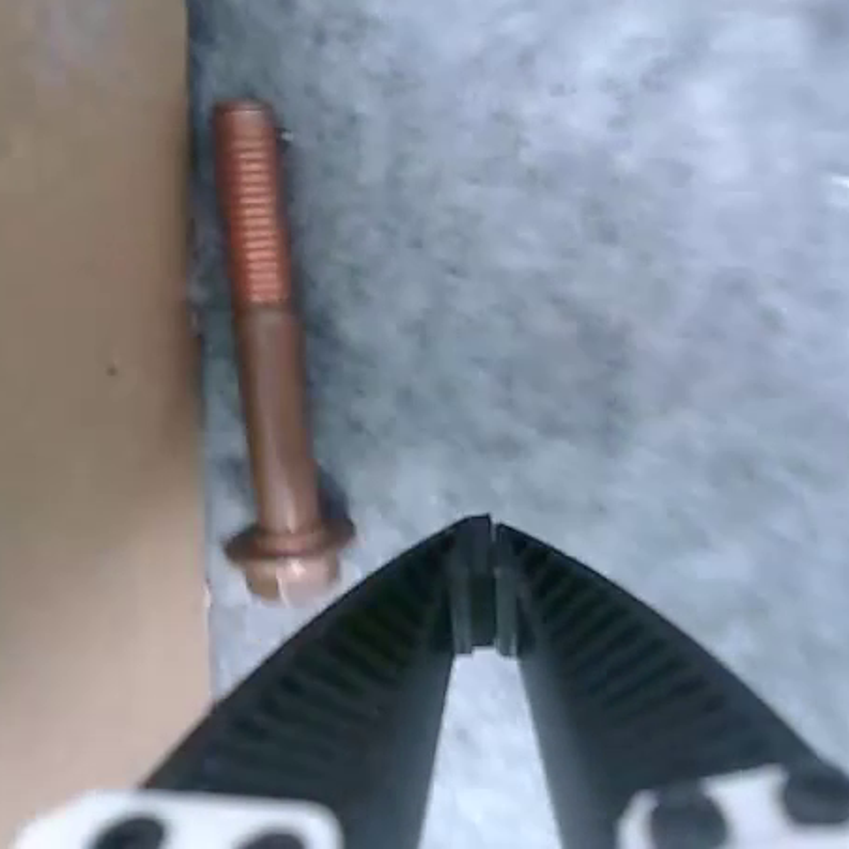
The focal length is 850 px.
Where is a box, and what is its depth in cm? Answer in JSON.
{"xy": [61, 416], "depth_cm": 10.3}
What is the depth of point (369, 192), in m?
0.127
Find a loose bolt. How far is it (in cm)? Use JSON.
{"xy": [265, 352], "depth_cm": 12.8}
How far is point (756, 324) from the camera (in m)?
0.127
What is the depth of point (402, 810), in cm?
9.0
